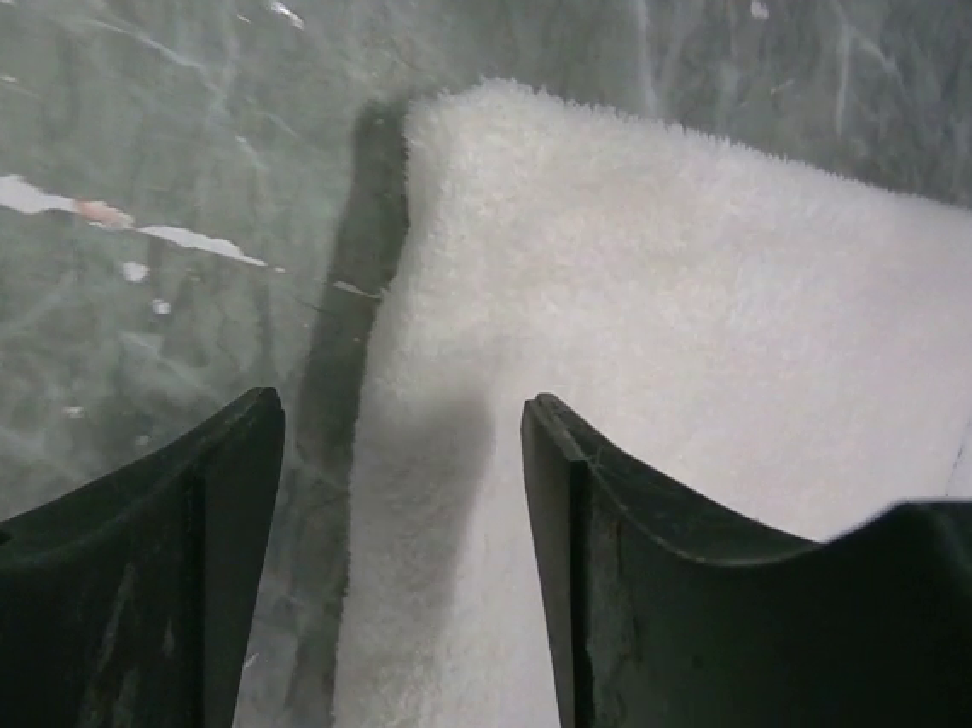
[request] Is the towel at pixel column 850, row 348 inside 24 centimeters of the manipulator's finger tips? Answer yes or no.
[reply] Yes.
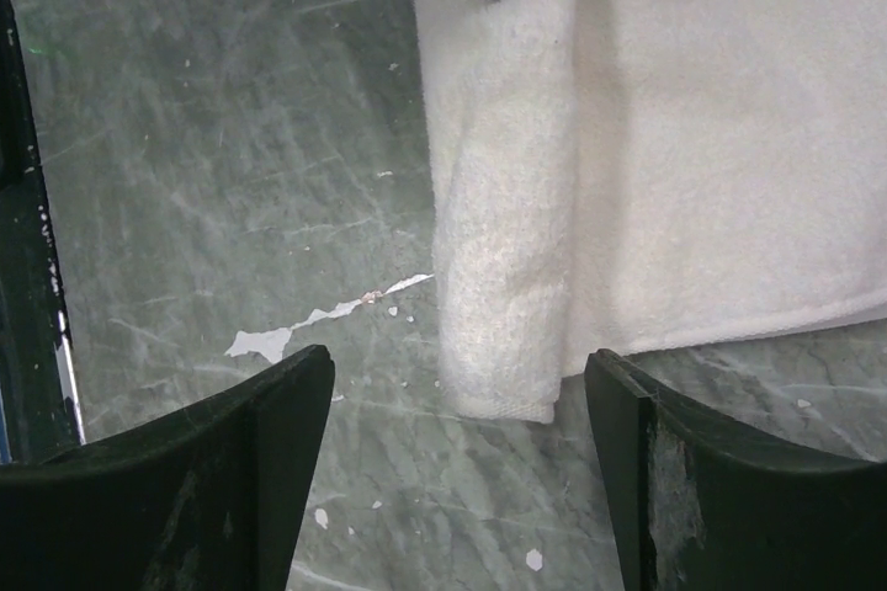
[request] Is the towel at pixel column 710, row 159 inside 20 centimeters of the manipulator's finger tips? Answer yes or no.
[reply] Yes.
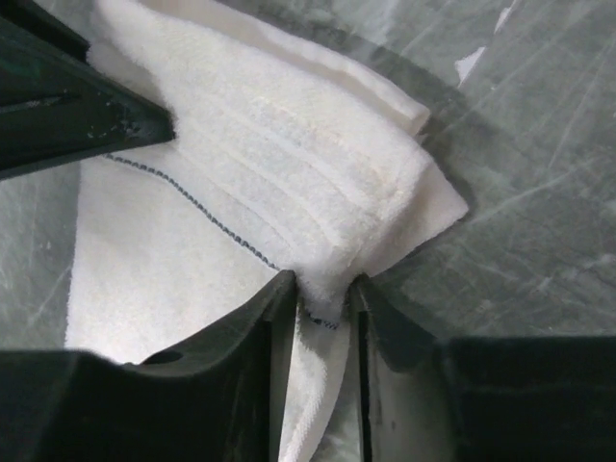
[request] Is the towel at pixel column 294, row 183 inside 6 centimeters of the manipulator's finger tips? Answer yes or no.
[reply] Yes.
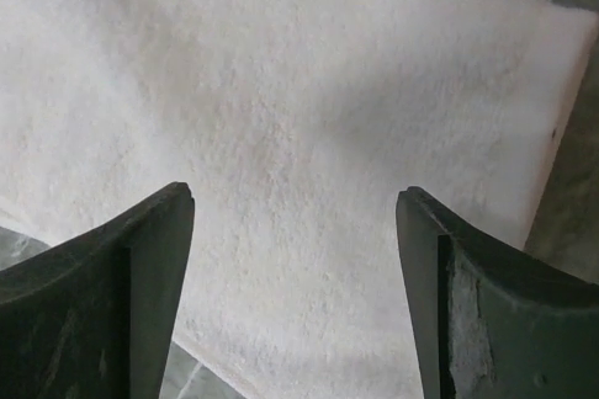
[request] Is the towel at pixel column 53, row 58 inside 9.5 centimeters of the manipulator's finger tips? Answer yes or no.
[reply] No.
